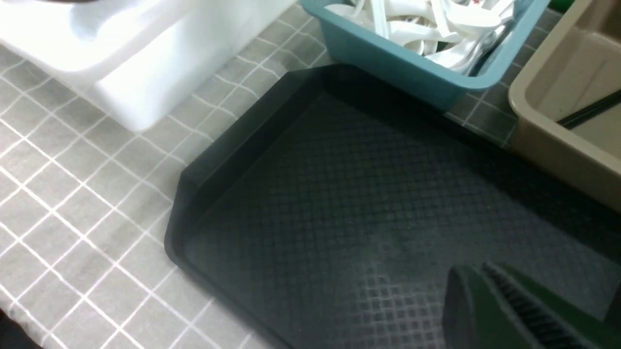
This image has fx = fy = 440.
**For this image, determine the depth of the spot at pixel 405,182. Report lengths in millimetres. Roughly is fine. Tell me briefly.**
About 461mm from the camera.

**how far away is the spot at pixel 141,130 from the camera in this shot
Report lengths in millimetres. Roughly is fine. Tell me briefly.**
Roughly 484mm.

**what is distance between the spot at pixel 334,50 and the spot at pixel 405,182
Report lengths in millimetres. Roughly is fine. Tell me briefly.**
Approximately 178mm.

